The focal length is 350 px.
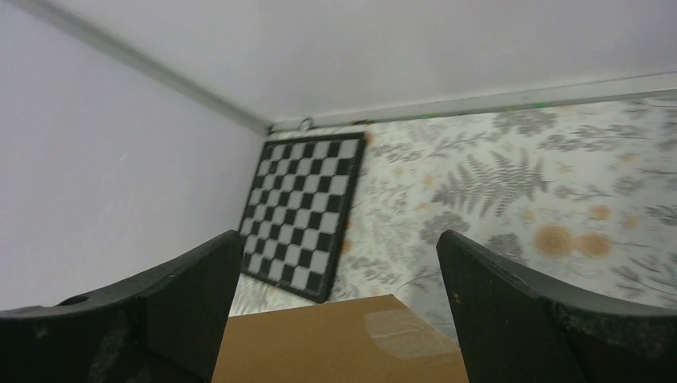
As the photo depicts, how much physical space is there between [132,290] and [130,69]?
29.63 inches

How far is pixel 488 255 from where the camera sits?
109mm

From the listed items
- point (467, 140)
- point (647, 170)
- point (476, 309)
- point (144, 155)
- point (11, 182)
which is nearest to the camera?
point (476, 309)

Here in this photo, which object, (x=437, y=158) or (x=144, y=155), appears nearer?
(x=437, y=158)

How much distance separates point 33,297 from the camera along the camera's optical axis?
0.60 metres

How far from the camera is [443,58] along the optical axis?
0.47 metres

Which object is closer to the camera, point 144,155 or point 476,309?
point 476,309

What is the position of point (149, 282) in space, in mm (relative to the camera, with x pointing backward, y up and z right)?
(-89, -22, -50)

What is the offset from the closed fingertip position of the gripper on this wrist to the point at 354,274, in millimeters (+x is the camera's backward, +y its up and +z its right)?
(-429, -115, 21)

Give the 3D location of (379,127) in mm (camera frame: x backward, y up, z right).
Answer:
(-643, 127, 70)

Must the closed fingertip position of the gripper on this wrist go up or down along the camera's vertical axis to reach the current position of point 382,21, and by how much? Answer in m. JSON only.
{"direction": "up", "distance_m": 0.235}

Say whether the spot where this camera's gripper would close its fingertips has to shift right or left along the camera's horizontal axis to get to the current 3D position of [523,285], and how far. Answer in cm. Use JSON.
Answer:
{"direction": "right", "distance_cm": 4.6}

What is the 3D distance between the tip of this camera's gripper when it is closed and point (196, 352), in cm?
6.9

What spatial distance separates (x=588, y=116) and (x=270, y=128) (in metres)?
0.69

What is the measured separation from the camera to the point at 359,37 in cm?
47.1

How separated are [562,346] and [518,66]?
46.5 centimetres

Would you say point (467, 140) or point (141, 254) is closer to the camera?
point (467, 140)

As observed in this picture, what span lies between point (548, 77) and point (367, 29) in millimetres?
246

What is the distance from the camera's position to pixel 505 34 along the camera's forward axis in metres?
0.40

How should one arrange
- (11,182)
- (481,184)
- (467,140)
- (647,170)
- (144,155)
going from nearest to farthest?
1. (647,170)
2. (481,184)
3. (467,140)
4. (11,182)
5. (144,155)

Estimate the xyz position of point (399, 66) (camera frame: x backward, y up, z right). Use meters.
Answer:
(-0.514, 0.192, 0.086)

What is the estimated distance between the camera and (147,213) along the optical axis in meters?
0.72

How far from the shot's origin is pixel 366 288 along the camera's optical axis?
555mm

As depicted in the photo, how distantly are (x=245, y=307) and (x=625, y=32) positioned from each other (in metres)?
0.74

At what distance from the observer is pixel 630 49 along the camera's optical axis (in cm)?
37.2

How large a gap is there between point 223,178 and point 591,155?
2.392 ft

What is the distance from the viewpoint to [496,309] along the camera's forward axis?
9.5 cm
